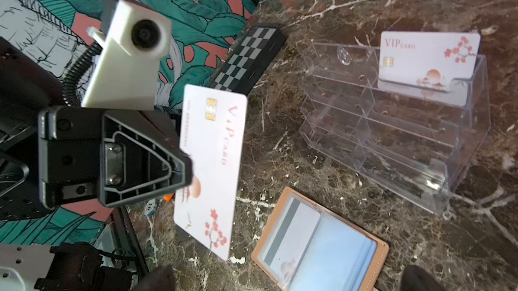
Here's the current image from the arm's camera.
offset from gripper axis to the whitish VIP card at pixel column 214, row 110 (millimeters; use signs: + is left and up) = [38, 37]
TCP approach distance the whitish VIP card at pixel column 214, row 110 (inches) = 3
